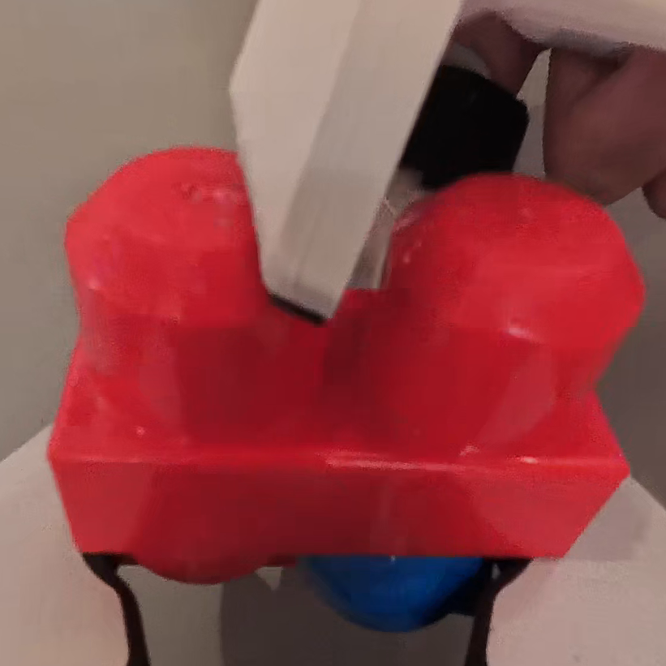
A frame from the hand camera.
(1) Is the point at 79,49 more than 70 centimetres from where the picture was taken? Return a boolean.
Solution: false
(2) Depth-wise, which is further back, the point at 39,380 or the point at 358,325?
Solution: the point at 39,380
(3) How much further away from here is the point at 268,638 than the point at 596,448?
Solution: about 9.7 centimetres
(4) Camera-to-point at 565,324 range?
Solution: about 6.2 centimetres
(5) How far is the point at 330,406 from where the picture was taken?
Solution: about 7.0 centimetres
